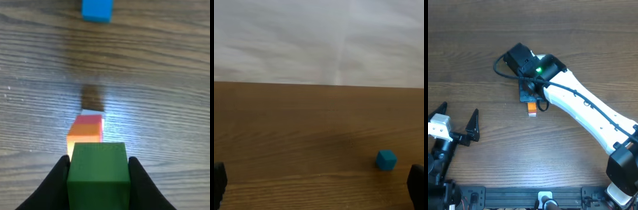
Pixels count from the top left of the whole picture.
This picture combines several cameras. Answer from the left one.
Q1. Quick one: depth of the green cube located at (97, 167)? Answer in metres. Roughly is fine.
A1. About 0.08 metres.

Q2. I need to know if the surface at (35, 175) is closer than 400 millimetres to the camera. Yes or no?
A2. Yes.

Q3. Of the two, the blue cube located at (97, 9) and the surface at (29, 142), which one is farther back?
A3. The surface at (29, 142).

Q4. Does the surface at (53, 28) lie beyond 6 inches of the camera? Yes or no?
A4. Yes.

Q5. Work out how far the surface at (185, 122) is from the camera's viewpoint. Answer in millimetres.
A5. About 232 millimetres.

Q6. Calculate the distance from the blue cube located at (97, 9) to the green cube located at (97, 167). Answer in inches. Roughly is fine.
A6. About 6 inches.

